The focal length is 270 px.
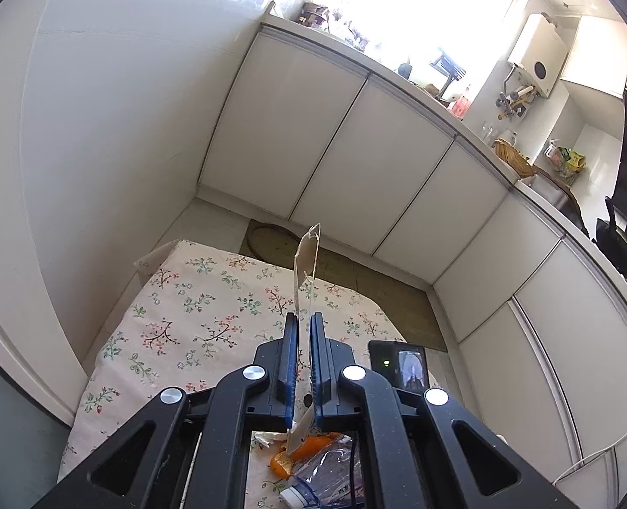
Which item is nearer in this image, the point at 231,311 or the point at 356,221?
the point at 231,311

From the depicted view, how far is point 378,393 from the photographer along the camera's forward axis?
66 millimetres

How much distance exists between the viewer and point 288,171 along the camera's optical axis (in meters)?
0.937

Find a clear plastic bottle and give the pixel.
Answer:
[323, 483]

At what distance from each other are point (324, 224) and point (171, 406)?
1.037 metres

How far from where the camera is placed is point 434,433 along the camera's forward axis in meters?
0.050

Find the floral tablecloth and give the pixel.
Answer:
(203, 311)

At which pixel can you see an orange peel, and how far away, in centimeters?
(282,466), 23.7 centimeters

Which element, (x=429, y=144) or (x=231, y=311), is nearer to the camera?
(x=231, y=311)

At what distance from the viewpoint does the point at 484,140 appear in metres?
1.168

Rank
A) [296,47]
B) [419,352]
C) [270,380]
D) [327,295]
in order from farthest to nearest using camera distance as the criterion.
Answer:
[296,47] → [327,295] → [419,352] → [270,380]

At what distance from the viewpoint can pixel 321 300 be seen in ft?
1.650

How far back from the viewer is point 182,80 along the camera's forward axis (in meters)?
0.417

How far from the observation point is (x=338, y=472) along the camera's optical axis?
235mm

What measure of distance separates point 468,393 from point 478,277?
50.2 cm

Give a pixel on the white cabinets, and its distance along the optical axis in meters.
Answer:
(349, 155), 0.899 meters

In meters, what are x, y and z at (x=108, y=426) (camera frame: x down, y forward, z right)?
(0.192, 0.179, -0.226)

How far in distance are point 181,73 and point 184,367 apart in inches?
21.07

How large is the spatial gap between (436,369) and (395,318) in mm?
288

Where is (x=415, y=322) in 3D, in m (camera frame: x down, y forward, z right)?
(0.304, 1.106, 0.461)

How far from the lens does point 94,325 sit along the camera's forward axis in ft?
1.393
